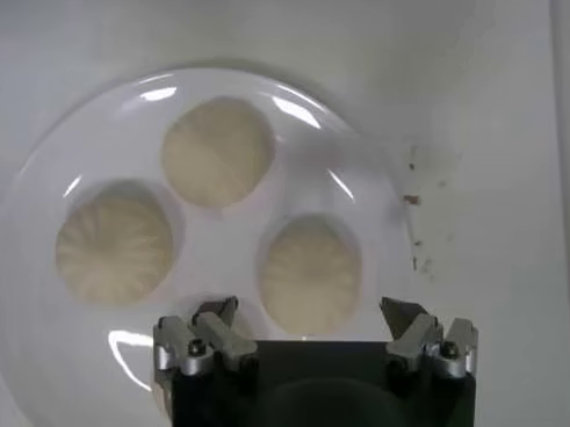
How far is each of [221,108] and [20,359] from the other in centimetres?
22.9

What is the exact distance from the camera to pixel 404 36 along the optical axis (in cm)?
32.0

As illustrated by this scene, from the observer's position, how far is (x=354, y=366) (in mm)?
147

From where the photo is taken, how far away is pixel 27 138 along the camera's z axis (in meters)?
0.289

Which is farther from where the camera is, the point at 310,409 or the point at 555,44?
the point at 555,44

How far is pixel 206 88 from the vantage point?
0.279m

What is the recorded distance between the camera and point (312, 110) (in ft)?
0.941

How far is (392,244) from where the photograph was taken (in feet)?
0.984

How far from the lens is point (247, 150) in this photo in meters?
0.292

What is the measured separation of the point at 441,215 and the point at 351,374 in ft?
0.680

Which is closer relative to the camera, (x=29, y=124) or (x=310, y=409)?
(x=310, y=409)

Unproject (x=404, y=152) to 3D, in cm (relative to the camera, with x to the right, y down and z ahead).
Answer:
(9.9, -5.0, 31.3)

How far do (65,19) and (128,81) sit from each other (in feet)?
0.227

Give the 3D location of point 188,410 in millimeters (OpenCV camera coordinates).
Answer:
(-31, 64, 124)

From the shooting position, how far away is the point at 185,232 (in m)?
0.291

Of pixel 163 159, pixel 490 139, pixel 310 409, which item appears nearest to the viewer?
pixel 310 409

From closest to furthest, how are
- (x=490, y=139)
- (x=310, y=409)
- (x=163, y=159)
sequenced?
(x=310, y=409)
(x=163, y=159)
(x=490, y=139)

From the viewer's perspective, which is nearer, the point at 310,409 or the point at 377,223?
the point at 310,409

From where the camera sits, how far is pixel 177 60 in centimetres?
30.2

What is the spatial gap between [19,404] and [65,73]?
0.246 meters

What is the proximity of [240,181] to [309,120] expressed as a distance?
0.231ft

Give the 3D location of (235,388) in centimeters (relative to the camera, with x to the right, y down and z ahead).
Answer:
(-1.8, 6.2, 13.5)

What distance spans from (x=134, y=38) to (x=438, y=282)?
31.1 centimetres
